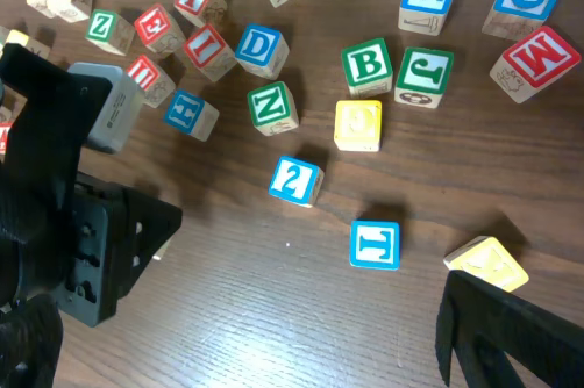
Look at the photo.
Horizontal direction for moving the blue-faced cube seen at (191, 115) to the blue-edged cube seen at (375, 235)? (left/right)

right

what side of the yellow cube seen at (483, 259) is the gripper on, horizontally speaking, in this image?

left

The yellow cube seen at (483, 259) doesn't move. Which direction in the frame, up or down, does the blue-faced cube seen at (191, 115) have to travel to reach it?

down

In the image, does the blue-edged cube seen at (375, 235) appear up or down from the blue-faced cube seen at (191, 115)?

down

